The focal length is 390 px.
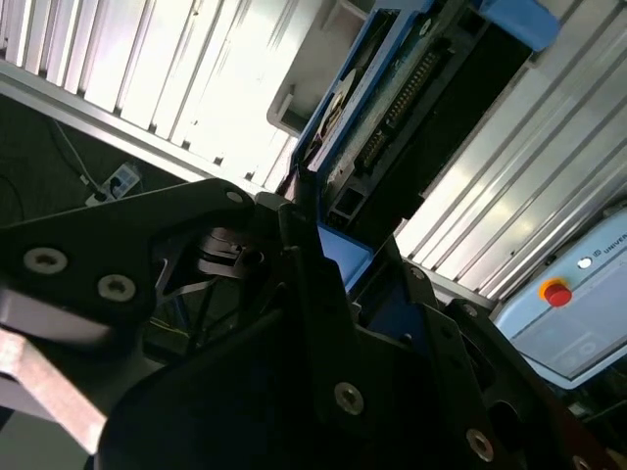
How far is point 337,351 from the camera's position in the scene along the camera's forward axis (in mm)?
76

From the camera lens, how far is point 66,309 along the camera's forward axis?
6.2 cm

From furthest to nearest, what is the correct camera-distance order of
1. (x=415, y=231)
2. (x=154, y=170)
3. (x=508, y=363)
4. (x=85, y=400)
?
(x=154, y=170), (x=415, y=231), (x=508, y=363), (x=85, y=400)

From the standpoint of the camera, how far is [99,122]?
16.94 inches

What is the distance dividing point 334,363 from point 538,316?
0.560 m

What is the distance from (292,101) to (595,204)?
400 millimetres

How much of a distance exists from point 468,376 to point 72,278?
0.083 meters

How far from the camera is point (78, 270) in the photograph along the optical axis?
0.069 meters

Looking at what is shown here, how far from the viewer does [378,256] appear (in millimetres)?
141

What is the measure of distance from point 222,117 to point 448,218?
0.987 feet

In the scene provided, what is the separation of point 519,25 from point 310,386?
0.328 ft

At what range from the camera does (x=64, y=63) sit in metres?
0.398

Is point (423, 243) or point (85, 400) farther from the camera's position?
point (423, 243)

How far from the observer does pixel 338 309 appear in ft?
0.283

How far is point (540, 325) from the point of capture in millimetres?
539

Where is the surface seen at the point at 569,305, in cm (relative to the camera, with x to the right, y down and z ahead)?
(34.9, 9.9, 52.1)

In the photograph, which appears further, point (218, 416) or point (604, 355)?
point (604, 355)

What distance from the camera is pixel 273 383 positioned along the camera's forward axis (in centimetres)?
7.1

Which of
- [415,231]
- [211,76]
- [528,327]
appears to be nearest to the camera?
[211,76]

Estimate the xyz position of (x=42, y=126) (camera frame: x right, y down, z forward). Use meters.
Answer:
(-0.877, -0.343, 1.249)

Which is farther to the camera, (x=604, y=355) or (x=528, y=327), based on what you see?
(x=604, y=355)

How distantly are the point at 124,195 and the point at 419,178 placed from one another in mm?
1423

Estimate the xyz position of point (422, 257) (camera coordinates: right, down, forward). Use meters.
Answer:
(0.149, 0.034, 0.525)
